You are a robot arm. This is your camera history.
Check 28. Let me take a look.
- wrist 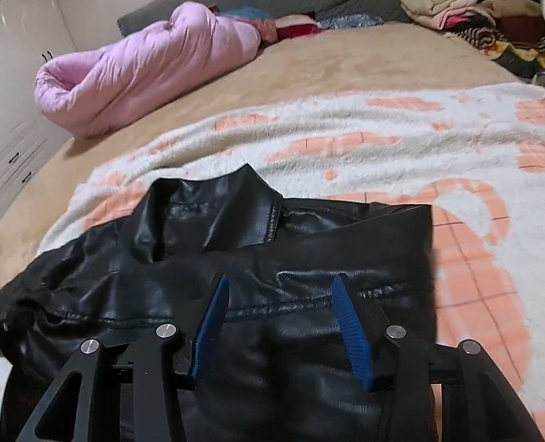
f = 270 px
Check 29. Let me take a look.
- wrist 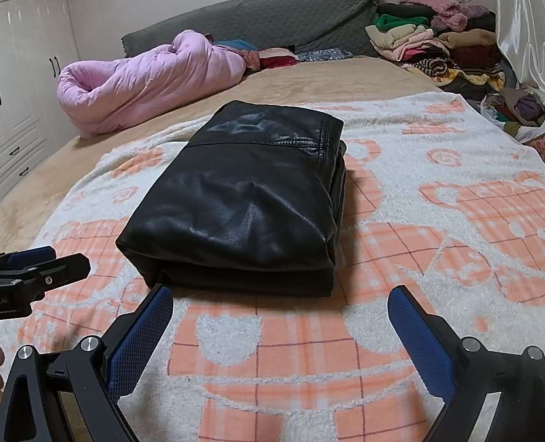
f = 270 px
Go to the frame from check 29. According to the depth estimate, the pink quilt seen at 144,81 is 87.0 cm from the camera.
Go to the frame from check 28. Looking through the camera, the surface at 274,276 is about 17.0 cm away.
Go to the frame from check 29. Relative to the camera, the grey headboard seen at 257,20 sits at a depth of 157.5 cm.
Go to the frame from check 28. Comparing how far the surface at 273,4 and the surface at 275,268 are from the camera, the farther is the surface at 273,4.
